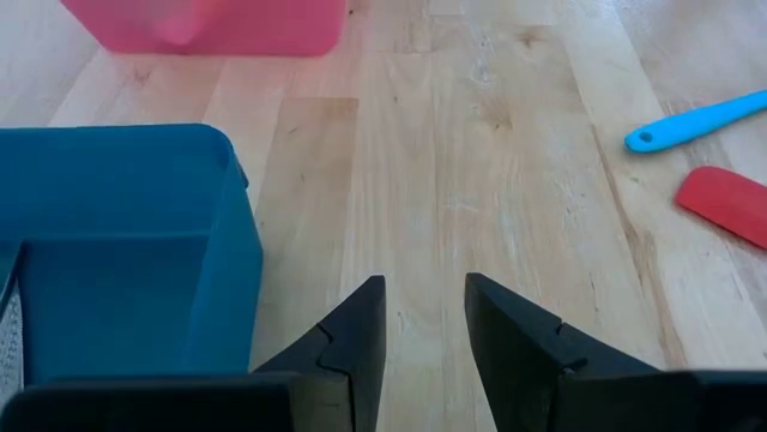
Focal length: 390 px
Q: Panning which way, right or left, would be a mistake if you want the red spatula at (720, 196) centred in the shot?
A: left
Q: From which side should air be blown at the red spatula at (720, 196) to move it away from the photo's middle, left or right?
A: left
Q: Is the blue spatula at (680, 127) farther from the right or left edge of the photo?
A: left
